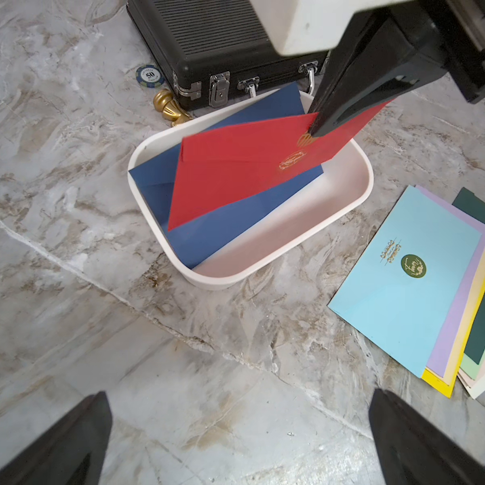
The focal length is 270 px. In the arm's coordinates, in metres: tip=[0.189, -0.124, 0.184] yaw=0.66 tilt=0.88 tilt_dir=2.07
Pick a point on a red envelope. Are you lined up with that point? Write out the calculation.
Red envelope: pixel (235, 180)
Going straight down, the gripper lands at: (204, 387)
Gap right in the image ≈ 0.008 m
Gap up in the image ≈ 0.138 m
Image right, in the arm's axes = (cos(yaw), sin(yaw)) = (cos(0.66), sin(0.66)) = (0.790, 0.613)
Image up, in the arm's axes = (-sin(yaw), cos(yaw)) = (-0.613, 0.790)
Move = gap right * image right + gap up * image up = 0.008 * (0.790, 0.613) + 0.138 * (-0.613, 0.790) = (-0.078, 0.114) m
Goal = tip + move = (0.189, -0.124) + (-0.078, 0.114) = (0.111, -0.010) m
Length of the move = sqrt((-0.078)^2 + 0.114^2) = 0.138 m
Lined up (within 0.02 m)? 0.138 >= 0.02, so no
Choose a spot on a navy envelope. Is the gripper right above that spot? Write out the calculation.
Navy envelope: pixel (218, 239)
Going straight down, the gripper lands at: (204, 387)
Gap right in the image ≈ 0.008 m
Gap up in the image ≈ 0.137 m
Image right, in the arm's axes = (cos(yaw), sin(yaw)) = (cos(0.66), sin(0.66)) = (0.790, 0.613)
Image up, in the arm's axes = (-sin(yaw), cos(yaw)) = (-0.613, 0.790)
Move = gap right * image right + gap up * image up = 0.008 * (0.790, 0.613) + 0.137 * (-0.613, 0.790) = (-0.078, 0.113) m
Goal = tip + move = (0.189, -0.124) + (-0.078, 0.113) = (0.111, -0.011) m
Length of the move = sqrt((-0.078)^2 + 0.113^2) = 0.137 m
Lined up (within 0.02 m)? 0.137 >= 0.02, so no
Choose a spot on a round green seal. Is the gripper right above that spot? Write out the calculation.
Round green seal: pixel (413, 266)
Going straight down, the gripper lands at: (204, 387)
Gap right in the image ≈ 0.254 m
Gap up in the image ≈ 0.126 m
Image right, in the arm's axes = (cos(yaw), sin(yaw)) = (cos(0.66), sin(0.66)) = (0.790, 0.613)
Image up, in the arm's axes = (-sin(yaw), cos(yaw)) = (-0.613, 0.790)
Move = gap right * image right + gap up * image up = 0.254 * (0.790, 0.613) + 0.126 * (-0.613, 0.790) = (0.123, 0.255) m
Goal = tip + move = (0.189, -0.124) + (0.123, 0.255) = (0.312, 0.131) m
Length of the move = sqrt(0.123^2 + 0.255^2) = 0.283 m
Lined up (within 0.02 m)? 0.283 >= 0.02, so no
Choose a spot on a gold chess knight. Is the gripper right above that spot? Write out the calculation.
Gold chess knight: pixel (170, 110)
Going straight down, the gripper lands at: (204, 387)
Gap right in the image ≈ -0.059 m
Gap up in the image ≈ 0.296 m
Image right, in the arm's axes = (cos(yaw), sin(yaw)) = (cos(0.66), sin(0.66)) = (0.790, 0.613)
Image up, in the arm's axes = (-sin(yaw), cos(yaw)) = (-0.613, 0.790)
Move = gap right * image right + gap up * image up = -0.059 * (0.790, 0.613) + 0.296 * (-0.613, 0.790) = (-0.228, 0.198) m
Goal = tip + move = (0.189, -0.124) + (-0.228, 0.198) = (-0.039, 0.074) m
Length of the move = sqrt((-0.228)^2 + 0.198^2) = 0.302 m
Lined up (within 0.02 m)? 0.302 >= 0.02, so no
